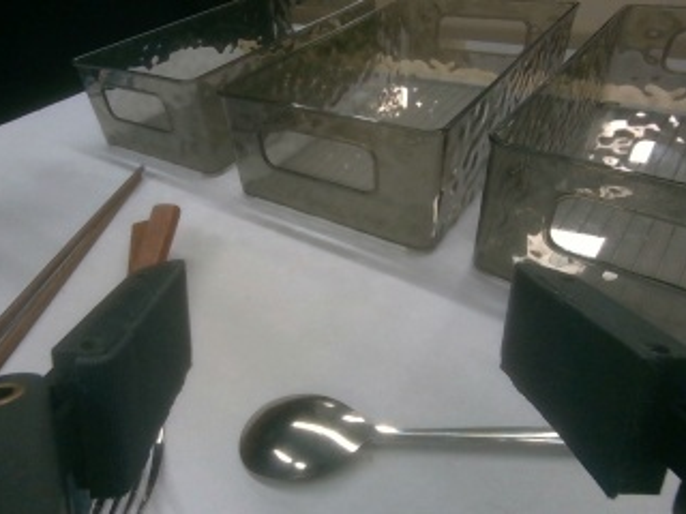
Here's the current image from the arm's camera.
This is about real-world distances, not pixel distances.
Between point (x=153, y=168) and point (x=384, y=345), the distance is 26 centimeters.
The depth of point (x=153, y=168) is 38 centimeters.
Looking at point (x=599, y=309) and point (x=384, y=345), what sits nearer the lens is point (x=599, y=309).
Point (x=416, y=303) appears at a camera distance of 25 centimeters.
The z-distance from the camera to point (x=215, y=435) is 19 centimeters.
